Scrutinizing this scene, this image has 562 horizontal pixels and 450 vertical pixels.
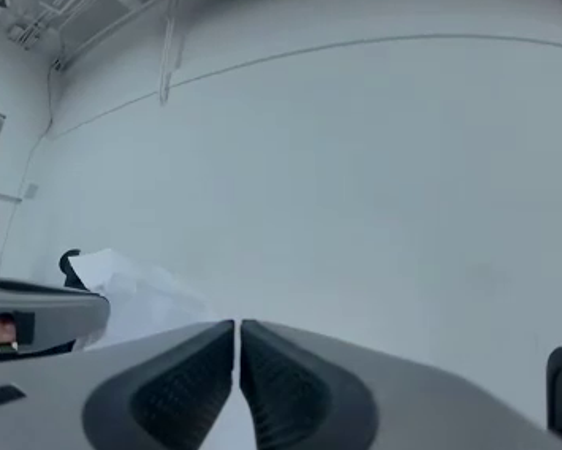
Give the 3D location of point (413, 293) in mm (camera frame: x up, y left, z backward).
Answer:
(-230, -442, -757)

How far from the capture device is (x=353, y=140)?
86.3cm

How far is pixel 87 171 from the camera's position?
50.40 inches

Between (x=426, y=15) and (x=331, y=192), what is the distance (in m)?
0.996

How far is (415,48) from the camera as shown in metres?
0.825

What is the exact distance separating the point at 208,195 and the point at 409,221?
788 mm

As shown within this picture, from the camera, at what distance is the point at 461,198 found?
746 millimetres

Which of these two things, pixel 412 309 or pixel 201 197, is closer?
pixel 412 309

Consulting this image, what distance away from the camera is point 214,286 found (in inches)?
36.86

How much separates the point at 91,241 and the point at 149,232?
52.2 cm

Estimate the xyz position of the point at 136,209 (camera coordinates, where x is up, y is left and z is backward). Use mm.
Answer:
(68, 747, -1102)

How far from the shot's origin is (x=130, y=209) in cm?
111.4

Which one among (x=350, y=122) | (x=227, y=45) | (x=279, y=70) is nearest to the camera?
(x=350, y=122)

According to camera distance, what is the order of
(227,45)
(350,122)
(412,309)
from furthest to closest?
(227,45)
(350,122)
(412,309)

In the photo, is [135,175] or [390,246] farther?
[135,175]

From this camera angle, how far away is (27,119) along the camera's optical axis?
139.2cm

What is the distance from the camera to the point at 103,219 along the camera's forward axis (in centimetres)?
116.8

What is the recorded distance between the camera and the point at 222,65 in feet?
3.527

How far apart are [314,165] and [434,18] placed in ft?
3.101

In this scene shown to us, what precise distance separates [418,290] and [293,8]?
1442mm

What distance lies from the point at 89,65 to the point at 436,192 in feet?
9.162

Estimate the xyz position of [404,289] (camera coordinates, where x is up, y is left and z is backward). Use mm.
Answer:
(-214, -411, -767)
